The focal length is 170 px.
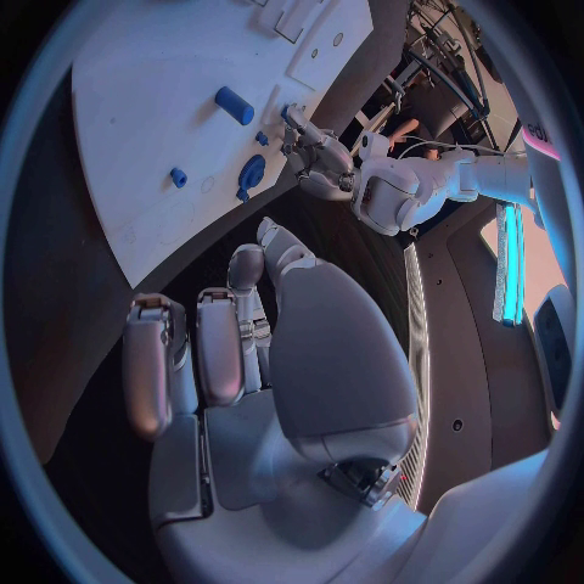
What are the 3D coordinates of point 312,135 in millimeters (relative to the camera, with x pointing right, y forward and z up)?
(37, 199, 184)

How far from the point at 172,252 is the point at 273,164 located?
256 millimetres

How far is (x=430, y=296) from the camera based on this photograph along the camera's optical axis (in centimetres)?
155.4

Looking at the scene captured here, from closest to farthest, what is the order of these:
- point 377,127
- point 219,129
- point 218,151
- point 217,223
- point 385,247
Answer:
point 219,129, point 218,151, point 217,223, point 377,127, point 385,247

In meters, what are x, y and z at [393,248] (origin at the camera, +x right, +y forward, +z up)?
(1.562, 2.090, 0.504)

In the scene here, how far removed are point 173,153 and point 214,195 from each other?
5.02 inches

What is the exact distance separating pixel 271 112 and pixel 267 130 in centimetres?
3.8

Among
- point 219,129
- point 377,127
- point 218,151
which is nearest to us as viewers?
point 219,129

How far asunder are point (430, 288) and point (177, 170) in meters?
2.424

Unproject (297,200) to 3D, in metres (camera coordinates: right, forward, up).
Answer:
(0.071, 1.067, 0.506)

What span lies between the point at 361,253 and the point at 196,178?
4.773 ft

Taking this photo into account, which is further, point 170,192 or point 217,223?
point 217,223

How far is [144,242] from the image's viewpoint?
0.150 metres

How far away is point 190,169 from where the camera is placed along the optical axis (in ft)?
0.465

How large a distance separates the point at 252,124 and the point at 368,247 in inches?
62.77

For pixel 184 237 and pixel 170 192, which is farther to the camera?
pixel 184 237

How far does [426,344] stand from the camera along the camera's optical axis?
49.84 inches

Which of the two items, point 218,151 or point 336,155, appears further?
point 336,155

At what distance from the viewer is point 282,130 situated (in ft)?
0.809

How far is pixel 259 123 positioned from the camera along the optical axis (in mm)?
187

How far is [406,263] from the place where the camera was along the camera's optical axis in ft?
7.294

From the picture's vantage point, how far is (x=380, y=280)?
56.94 inches

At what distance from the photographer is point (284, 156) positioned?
33.4 cm
